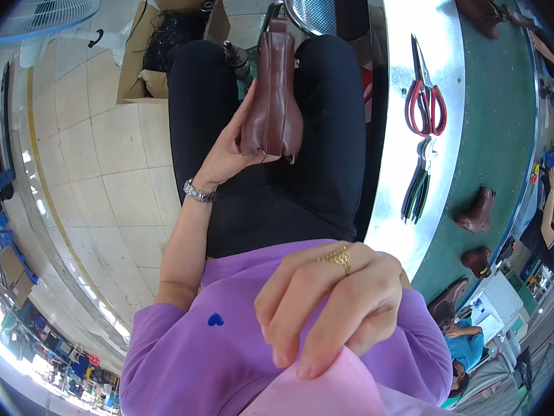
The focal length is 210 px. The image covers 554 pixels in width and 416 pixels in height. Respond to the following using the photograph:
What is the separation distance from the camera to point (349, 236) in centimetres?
40.5

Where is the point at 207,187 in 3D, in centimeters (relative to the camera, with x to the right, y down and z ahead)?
(-10.2, -3.1, 30.1)

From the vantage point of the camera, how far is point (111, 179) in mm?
1036

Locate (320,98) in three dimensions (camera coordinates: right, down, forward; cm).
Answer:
(6.7, -16.5, 28.6)

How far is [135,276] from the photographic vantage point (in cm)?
146.4

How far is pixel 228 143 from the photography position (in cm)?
27.4

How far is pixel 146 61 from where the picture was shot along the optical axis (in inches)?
21.77

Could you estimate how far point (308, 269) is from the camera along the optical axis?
98 mm

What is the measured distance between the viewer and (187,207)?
309 mm

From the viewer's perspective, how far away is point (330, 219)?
14.29 inches

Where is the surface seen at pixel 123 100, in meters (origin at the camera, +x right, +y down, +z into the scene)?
(-0.556, -0.395, 0.547)

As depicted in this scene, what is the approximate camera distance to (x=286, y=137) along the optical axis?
20.1 cm
